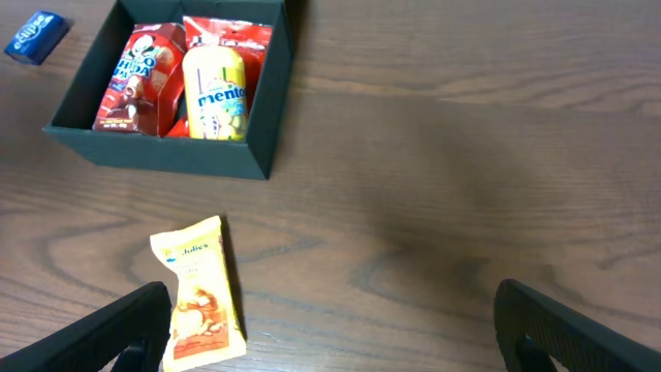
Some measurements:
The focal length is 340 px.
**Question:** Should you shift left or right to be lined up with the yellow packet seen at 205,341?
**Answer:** Left for the yellow packet seen at 205,341.

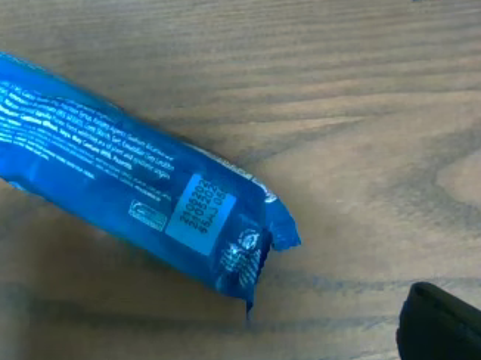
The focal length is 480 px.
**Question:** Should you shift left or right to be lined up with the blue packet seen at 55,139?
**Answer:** Left for the blue packet seen at 55,139.

